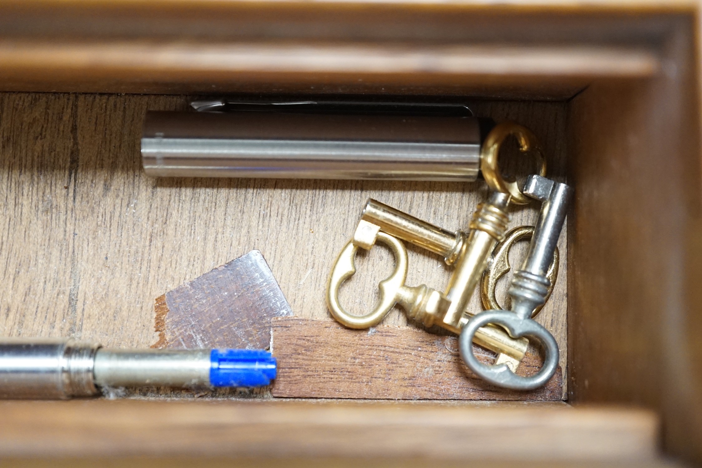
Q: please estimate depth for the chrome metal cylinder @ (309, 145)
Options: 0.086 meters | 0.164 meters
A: 0.164 meters
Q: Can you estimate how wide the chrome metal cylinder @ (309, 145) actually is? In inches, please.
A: 0.5 inches
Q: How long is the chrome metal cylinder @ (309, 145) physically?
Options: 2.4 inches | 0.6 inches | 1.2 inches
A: 2.4 inches
